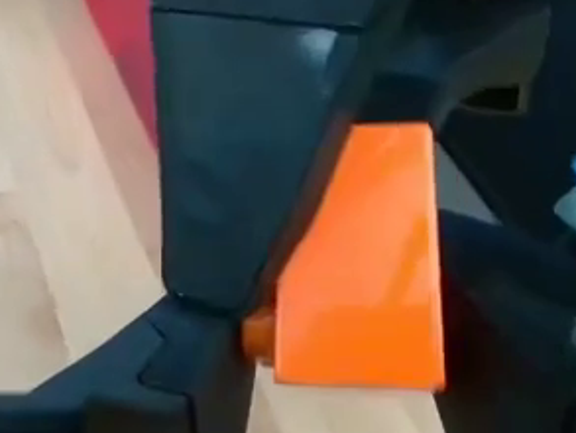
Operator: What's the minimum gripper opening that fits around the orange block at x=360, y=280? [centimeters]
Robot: 1.8 cm
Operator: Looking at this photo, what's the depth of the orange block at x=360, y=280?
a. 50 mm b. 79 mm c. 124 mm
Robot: b
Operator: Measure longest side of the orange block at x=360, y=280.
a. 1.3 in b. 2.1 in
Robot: a
